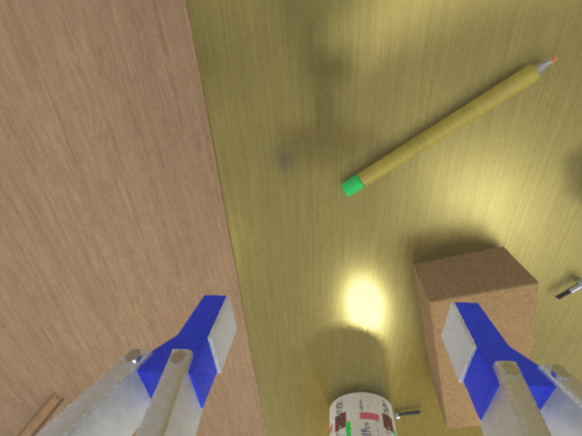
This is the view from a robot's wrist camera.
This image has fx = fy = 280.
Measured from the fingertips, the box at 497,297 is 14.1 centimeters away.
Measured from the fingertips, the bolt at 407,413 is 30.6 centimeters away.
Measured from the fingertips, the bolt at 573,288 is 24.2 centimeters away.
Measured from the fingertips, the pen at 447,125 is 13.8 centimeters away.
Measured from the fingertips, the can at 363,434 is 24.3 centimeters away.
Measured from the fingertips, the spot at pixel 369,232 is 11.6 centimeters away.
